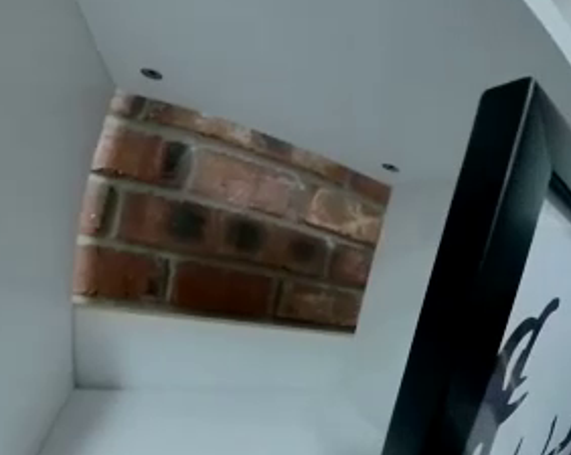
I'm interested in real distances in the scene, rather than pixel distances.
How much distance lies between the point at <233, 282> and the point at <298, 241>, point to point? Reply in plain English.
The distance of the point at <233, 282> from the point at <298, 241> is about 3.6 in.
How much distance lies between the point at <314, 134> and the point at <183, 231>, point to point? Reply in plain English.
The distance of the point at <314, 134> from the point at <183, 231> is about 7.0 in.
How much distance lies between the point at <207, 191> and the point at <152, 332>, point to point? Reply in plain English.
The distance of the point at <207, 191> from the point at <152, 332> is about 6.2 in.
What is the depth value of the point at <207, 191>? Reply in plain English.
The point at <207, 191> has a depth from the camera of 14.4 in.
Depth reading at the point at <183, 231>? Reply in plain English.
By my estimate, the point at <183, 231> is 14.1 in from the camera.
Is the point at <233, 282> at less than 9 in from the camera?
No
